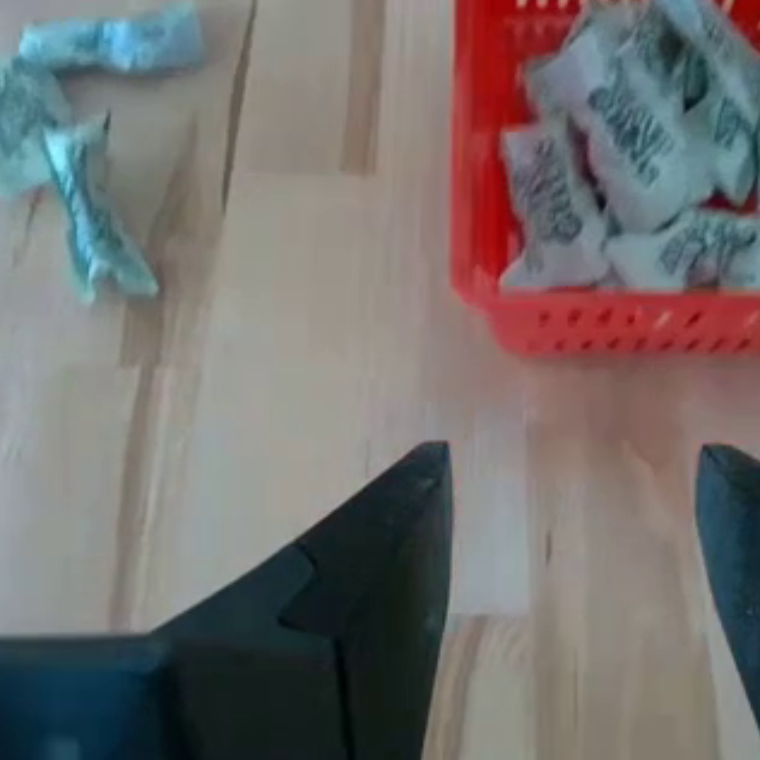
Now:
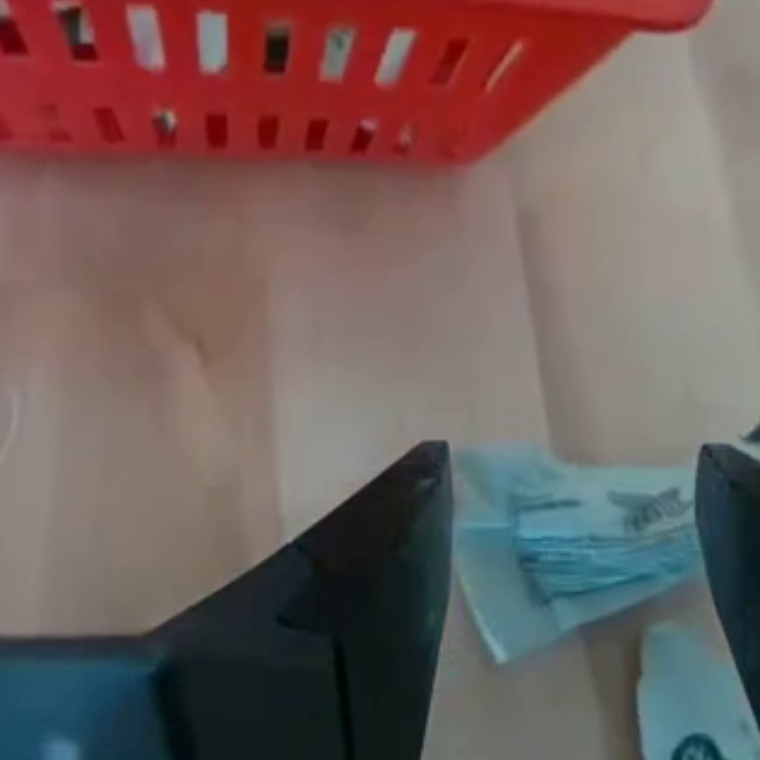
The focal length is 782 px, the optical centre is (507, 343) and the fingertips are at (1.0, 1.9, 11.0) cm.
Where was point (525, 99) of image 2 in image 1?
out of view
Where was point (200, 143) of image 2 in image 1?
[654, 349]
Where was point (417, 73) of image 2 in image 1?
out of view
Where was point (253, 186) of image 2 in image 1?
[672, 368]
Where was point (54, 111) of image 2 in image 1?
[585, 340]
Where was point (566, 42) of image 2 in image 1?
out of view
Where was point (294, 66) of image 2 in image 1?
[703, 322]
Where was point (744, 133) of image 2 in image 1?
out of view
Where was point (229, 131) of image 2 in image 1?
[669, 344]
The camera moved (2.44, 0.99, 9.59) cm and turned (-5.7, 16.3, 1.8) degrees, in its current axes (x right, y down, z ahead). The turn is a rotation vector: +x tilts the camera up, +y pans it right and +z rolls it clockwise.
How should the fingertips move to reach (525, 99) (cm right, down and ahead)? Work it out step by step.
Match in image 1: out of view, so can't triangulate
Depth ~ 11.1 cm
Right of the camera = (x - centre x) * depth / focal length = (525 - 507) * 11.1 / 782 = 0.3 cm
Down from the camera = (y - centre y) * depth / focal length = (99 - 343) * 11.1 / 782 = -3.5 cm
From the fingertips = (right, down, depth) - fingertips = (0.3, -3.5, 11.1) - (1.0, 1.9, 11.0) = (-0.7, -5.4, 0.1) cm
Would closing now pinch that exact spot? no
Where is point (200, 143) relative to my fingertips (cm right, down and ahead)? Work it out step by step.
Match in image 1: (654, 349)
Lens distortion: small
Corrected for the turn = (654, 349) rotated by (5.7, -16.3, -1.8) degrees = (428, 270)
Parallax in x = 428 - 200 = 228 px
Pixels from centre = 428 - 507 = -79 px
Depth = (focal length * move right - pixels from centre * move ahead) / parallax = (782 * 2.44 - (-79) * 9.59) / 228 = (1908.08 - (-757.61)) / 228 = 2665.69 / 228 = 11.7 cm
Right of the camera = (x - centre x) * depth / focal length = (200 - 507) * 11.7 / 782 = -4.6 cm
Down from the camera = (y - centre y) * depth / focal length = (143 - 343) * 11.7 / 782 = -3.0 cm
From the fingertips = (right, down, depth) - fingertips = (-4.6, -3.0, 11.7) - (1.0, 1.9, 11.0) = (-5.6, -4.9, 0.7) cm
Would closing now pinch that exact spot? no
